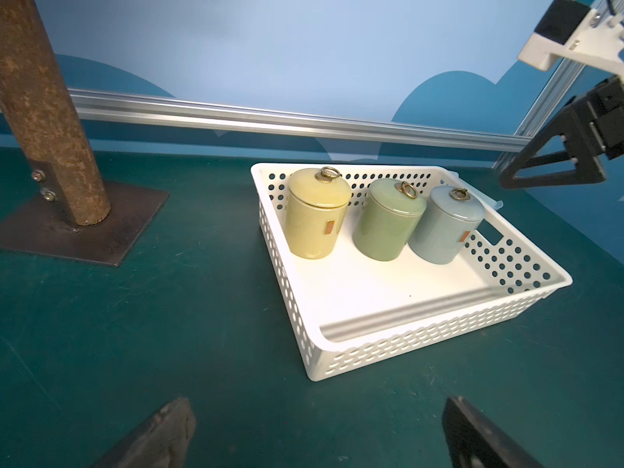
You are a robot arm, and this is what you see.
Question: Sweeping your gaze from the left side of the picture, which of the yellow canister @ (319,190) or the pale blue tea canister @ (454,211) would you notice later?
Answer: the pale blue tea canister

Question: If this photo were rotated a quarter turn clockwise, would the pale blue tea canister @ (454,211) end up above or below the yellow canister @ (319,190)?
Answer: below

